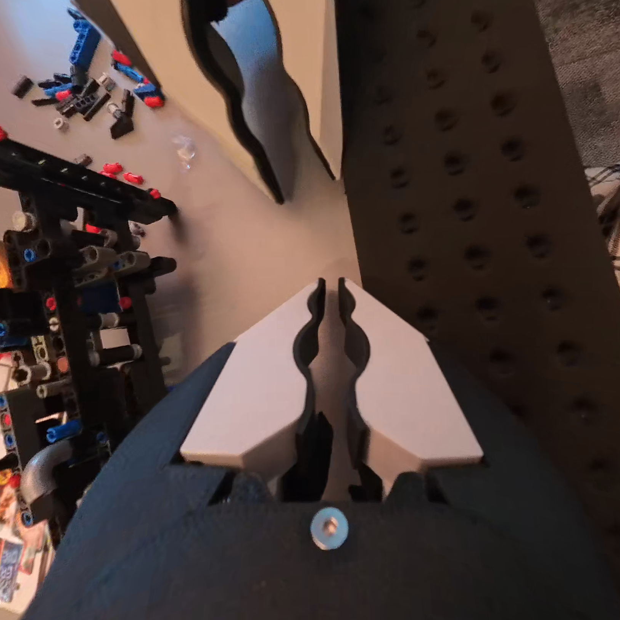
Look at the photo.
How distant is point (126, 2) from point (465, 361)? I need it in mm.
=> Just about 178 millimetres.
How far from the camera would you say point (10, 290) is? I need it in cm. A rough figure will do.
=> About 14 centimetres.
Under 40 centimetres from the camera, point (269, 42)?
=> yep
